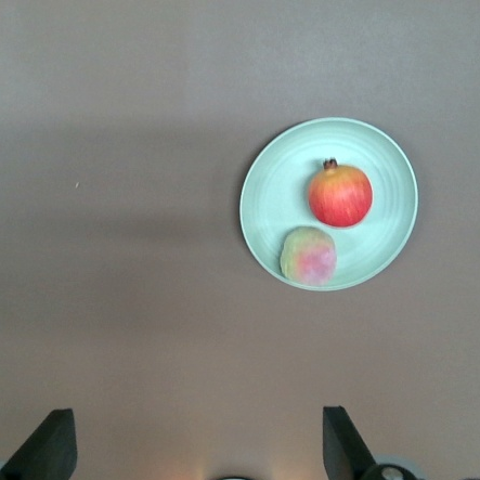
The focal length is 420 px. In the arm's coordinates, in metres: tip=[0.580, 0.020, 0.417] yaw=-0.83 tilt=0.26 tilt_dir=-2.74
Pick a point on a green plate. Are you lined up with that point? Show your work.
Green plate: at (273, 208)
Spot straight below the gripper: (242, 197)
Gap right in the picture ≈ 0.040 m
Gap up in the picture ≈ -0.017 m
Picture right, in the arm's axes = (cos(yaw), sin(yaw)) = (cos(-0.83), sin(-0.83)) = (0.675, -0.738)
Picture up, in the arm's axes = (-sin(yaw), cos(yaw)) = (0.738, 0.675)
Move = gap right × picture right + gap up × picture up = 0.040 × (0.675, -0.738) + (-0.017) × (0.738, 0.675) = (0.014, -0.041) m
Goal = tip + move = (0.580, 0.020) + (0.014, -0.041) = (0.594, -0.021) m
Length of the move = √(0.014² + (-0.041)²) = 0.043 m
Lined up (within 0.02 m)? 0.043 ≥ 0.02, so no
